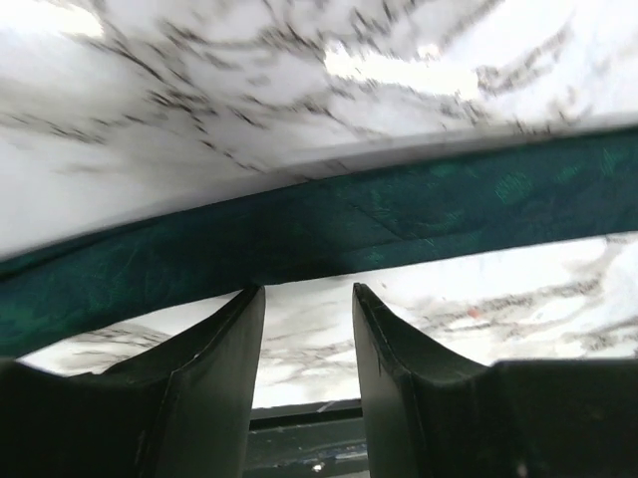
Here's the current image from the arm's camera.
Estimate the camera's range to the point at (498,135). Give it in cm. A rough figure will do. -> 12 centimeters.
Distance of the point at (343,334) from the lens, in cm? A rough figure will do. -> 19 centimeters.
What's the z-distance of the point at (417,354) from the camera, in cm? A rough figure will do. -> 8 centimeters.
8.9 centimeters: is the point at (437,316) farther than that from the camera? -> Yep.
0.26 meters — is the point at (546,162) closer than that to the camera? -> Yep.
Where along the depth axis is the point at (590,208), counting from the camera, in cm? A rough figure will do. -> 14 centimeters.
